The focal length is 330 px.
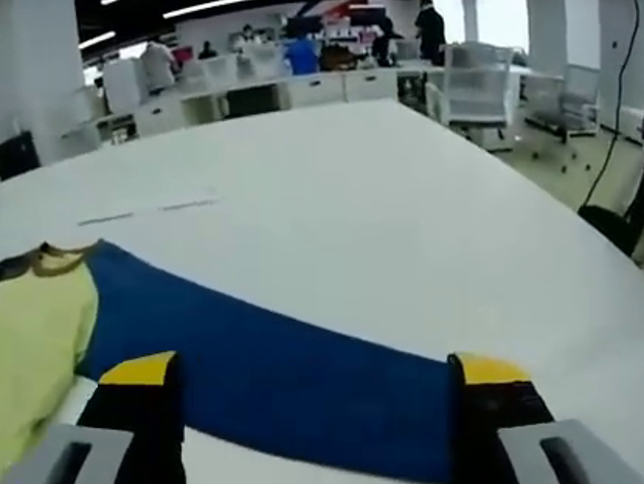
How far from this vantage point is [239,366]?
21.9cm

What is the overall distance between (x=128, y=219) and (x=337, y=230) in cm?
32.7

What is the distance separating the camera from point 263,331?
9.80 inches

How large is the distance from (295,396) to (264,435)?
1.35 inches

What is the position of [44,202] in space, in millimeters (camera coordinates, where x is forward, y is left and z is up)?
(570, 659, 77)

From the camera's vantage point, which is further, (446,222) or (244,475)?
(446,222)

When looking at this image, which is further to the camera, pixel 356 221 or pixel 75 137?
pixel 75 137

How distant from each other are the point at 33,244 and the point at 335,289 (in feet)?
1.720

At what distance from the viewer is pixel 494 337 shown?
0.215m

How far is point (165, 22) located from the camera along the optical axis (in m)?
4.906

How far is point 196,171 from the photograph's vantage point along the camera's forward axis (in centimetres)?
58.3

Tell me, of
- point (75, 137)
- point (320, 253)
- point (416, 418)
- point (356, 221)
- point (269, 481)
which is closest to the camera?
point (269, 481)

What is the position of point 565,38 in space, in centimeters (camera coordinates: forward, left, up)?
(227.7, -266.3, 210.8)

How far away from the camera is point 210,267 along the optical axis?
328 mm

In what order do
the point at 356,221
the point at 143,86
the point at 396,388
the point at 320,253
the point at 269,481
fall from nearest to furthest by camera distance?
the point at 269,481 < the point at 396,388 < the point at 320,253 < the point at 356,221 < the point at 143,86

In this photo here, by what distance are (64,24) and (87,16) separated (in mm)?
2706

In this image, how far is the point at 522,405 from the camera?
7.2cm

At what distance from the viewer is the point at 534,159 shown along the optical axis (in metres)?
2.294

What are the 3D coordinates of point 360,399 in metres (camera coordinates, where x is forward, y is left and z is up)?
(0.191, -0.025, -0.100)

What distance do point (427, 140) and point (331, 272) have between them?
422 mm

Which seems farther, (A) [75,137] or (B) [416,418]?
(A) [75,137]

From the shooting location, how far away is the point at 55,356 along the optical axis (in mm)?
207

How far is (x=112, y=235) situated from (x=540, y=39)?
4.361 m
